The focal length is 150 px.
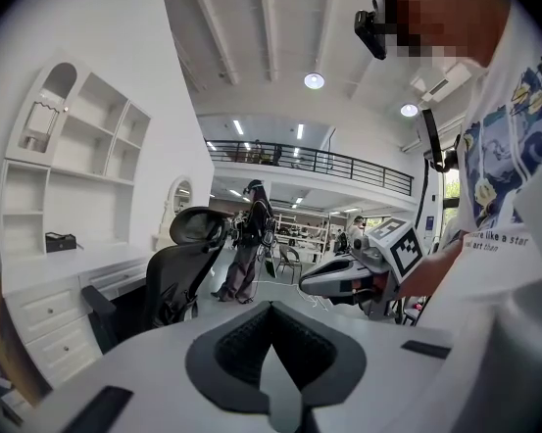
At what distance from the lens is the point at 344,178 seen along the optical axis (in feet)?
14.064

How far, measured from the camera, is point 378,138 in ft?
15.333

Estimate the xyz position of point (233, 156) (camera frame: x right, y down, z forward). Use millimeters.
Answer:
(-1295, -2124, 4936)

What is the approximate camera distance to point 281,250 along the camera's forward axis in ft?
9.121

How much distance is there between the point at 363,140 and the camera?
4.817m

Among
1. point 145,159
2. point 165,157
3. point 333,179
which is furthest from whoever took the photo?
point 333,179

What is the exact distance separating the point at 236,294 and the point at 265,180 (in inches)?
139.21

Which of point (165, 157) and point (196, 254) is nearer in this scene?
point (196, 254)

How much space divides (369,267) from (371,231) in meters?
0.076

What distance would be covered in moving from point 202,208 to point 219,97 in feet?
21.747

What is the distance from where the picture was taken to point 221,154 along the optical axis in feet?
16.944

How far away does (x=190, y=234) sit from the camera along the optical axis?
506mm

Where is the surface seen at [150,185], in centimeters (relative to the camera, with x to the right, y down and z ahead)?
(-131.1, -35.8, 134.4)

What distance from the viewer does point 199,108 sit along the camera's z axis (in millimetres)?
5015

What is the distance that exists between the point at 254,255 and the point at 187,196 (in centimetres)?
136.9

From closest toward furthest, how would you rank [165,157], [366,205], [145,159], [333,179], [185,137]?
[145,159] → [165,157] → [185,137] → [333,179] → [366,205]

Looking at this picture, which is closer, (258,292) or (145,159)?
(145,159)

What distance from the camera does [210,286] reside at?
198.4cm

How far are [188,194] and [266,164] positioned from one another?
10.958 feet

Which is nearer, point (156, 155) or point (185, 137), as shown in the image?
point (156, 155)

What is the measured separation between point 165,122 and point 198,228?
168.6 cm

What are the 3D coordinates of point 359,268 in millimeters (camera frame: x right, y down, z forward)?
(136, 79, 198)

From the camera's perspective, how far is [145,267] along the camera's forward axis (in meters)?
0.809
